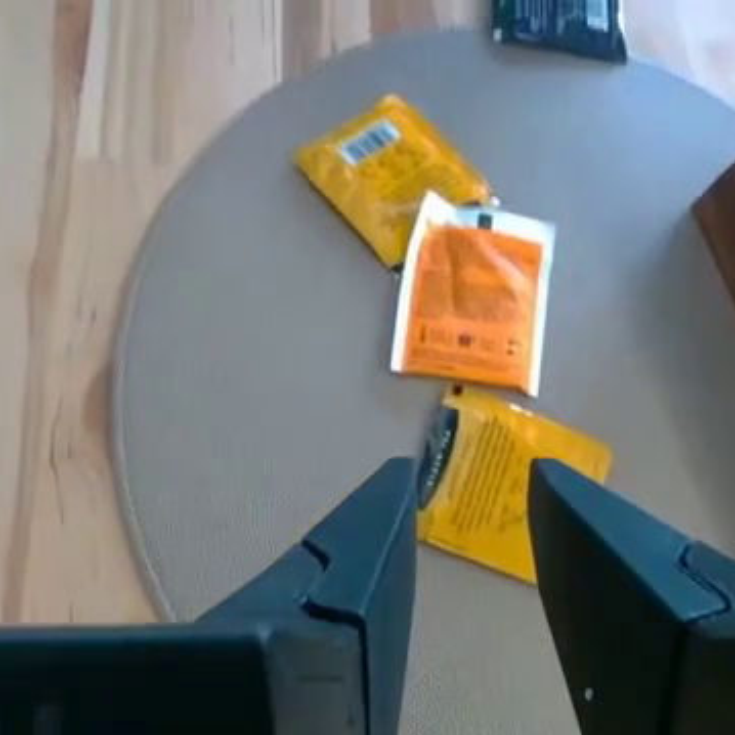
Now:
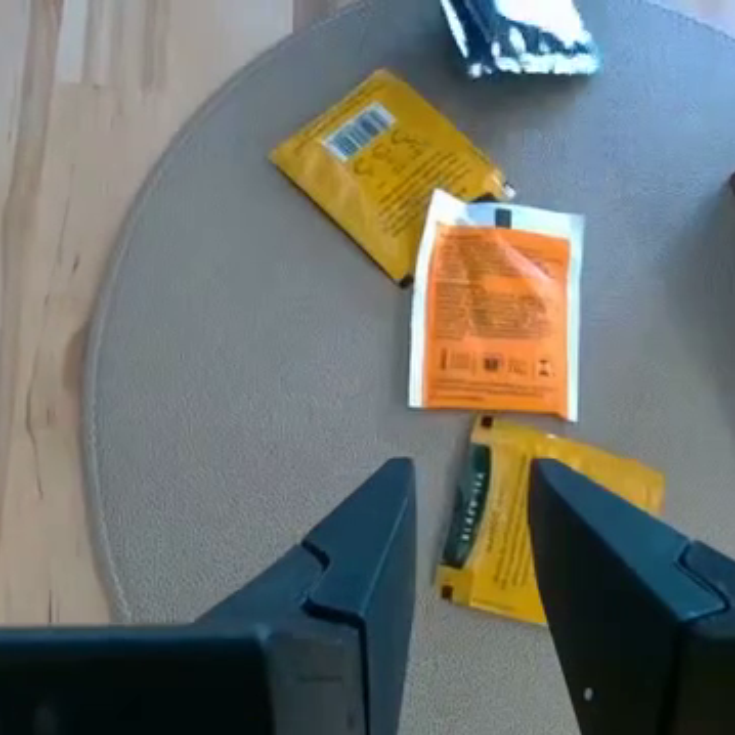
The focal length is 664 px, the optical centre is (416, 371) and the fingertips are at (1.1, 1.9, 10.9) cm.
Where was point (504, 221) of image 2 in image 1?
[485, 224]
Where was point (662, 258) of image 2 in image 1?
[624, 262]
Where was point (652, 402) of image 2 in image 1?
[605, 384]
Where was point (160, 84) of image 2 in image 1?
[167, 155]
